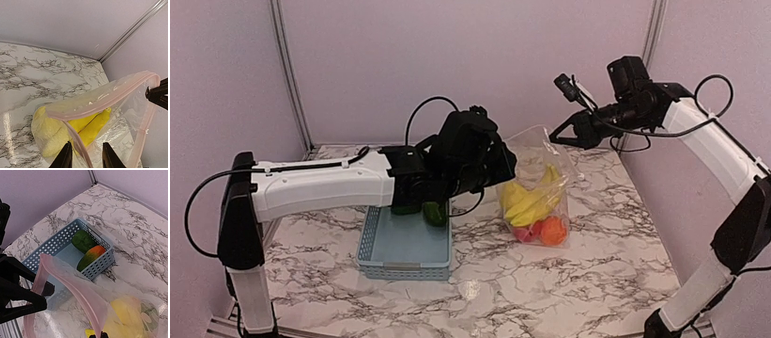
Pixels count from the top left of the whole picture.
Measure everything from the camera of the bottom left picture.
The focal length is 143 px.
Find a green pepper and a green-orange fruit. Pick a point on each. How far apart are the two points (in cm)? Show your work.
Green pepper: pixel (82, 240), depth ~ 47.4 cm
Green-orange fruit: pixel (91, 255), depth ~ 43.7 cm
Gap in the image plane ~ 6.0 cm
Depth gap = 47.4 - 43.7 = 3.7 cm
Straight-line distance = sqrt(gap in the image plane**2 + depth gap**2) = sqrt(6.0**2 + 3.7**2) = 7.0 cm
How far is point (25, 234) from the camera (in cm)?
70.9
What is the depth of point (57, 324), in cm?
41.9
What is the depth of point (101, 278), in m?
0.46
